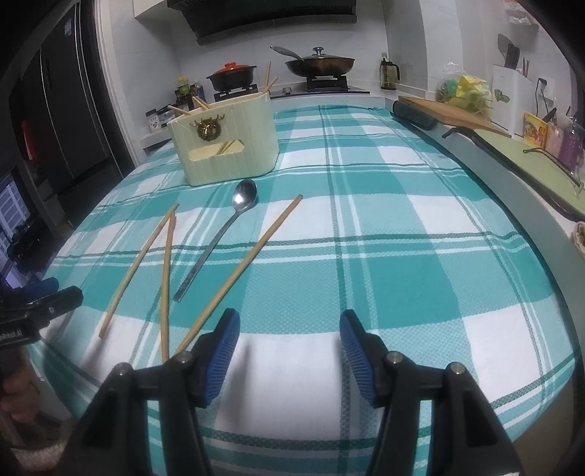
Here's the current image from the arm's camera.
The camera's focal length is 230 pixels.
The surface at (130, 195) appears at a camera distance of 41.0 centimeters.
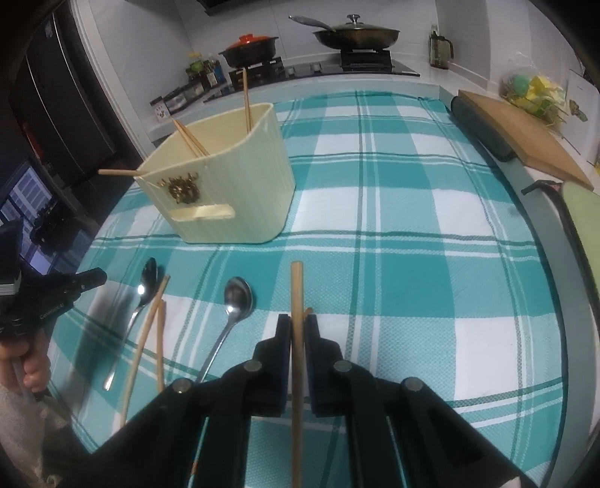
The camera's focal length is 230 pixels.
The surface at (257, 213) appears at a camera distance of 23.0 centimeters.
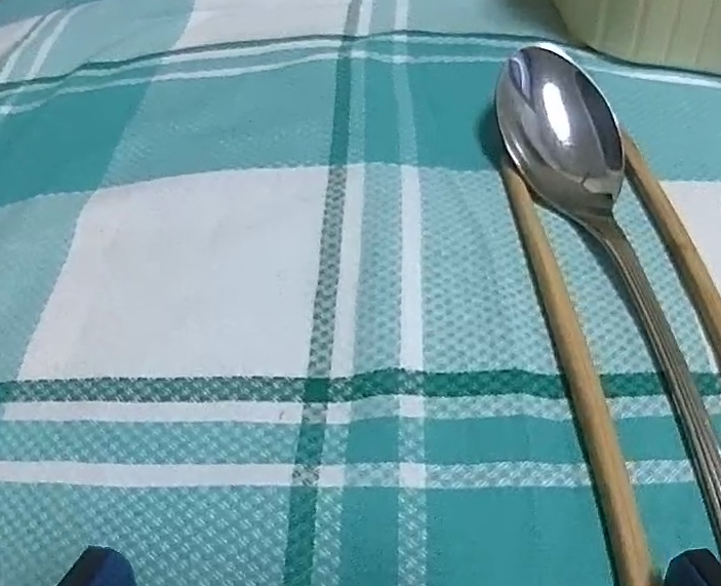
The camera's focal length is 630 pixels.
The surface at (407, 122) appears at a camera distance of 20.7 centimeters.
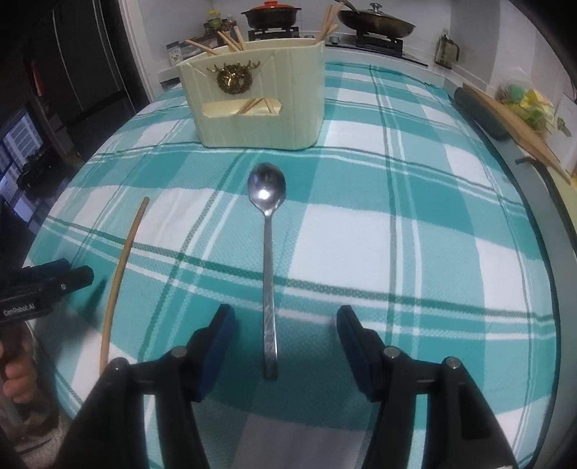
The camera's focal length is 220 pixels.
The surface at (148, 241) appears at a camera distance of 18.7 centimeters.
